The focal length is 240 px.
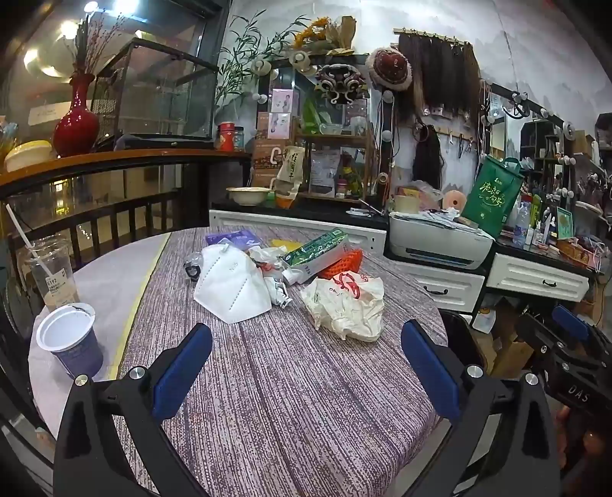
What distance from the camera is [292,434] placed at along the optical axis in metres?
0.155

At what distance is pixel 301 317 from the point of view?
0.325 meters

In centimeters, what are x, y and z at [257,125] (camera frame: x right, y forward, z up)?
(-26.5, 109.3, 69.6)

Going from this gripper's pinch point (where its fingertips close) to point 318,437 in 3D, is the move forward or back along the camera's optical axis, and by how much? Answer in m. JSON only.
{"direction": "forward", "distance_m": 0.024}

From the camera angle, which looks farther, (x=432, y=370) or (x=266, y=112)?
(x=266, y=112)

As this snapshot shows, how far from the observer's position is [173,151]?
0.738 meters

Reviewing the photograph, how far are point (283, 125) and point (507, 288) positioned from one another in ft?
4.298

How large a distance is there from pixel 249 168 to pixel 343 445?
1352mm

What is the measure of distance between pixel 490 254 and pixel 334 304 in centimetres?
83.0

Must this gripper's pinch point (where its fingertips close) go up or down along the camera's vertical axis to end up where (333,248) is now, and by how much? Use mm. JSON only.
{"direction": "up", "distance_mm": 49}

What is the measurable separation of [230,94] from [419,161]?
1231 millimetres

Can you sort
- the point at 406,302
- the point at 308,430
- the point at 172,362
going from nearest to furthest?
1. the point at 172,362
2. the point at 308,430
3. the point at 406,302

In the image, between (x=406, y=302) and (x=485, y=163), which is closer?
(x=406, y=302)

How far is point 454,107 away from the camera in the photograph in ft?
2.780

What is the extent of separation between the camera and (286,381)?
8.43 inches

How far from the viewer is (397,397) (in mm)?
194

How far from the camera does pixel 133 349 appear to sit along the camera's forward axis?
0.693 ft

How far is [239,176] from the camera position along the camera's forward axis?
4.541 ft

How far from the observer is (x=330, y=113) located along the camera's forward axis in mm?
1042

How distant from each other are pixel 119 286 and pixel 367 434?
0.450 m

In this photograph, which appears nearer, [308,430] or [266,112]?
[308,430]

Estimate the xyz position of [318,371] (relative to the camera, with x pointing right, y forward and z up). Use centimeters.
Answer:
(1.2, 23.0, -12.2)

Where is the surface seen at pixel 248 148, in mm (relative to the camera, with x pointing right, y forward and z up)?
(-349, 1264, 647)

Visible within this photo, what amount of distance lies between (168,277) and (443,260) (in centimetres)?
86.4

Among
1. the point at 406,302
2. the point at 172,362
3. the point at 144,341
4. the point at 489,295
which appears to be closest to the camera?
the point at 172,362

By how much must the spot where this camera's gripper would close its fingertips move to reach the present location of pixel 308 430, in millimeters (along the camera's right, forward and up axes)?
(2, 30, -113)

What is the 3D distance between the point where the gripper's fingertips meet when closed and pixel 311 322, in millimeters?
194
